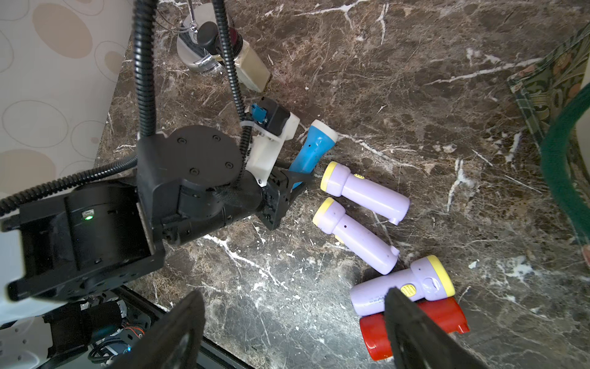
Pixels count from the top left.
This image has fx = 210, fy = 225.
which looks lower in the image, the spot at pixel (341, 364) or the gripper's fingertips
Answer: the spot at pixel (341, 364)
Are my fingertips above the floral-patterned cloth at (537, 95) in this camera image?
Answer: no
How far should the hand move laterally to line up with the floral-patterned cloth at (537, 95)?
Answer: right by 30.8 centimeters
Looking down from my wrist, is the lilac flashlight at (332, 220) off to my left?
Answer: no
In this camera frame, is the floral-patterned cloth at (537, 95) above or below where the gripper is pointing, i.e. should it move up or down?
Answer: up
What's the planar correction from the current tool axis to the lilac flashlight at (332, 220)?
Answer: right by 5.3 centimeters, down by 8.6 centimeters
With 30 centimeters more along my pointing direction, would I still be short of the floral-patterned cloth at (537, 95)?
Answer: no
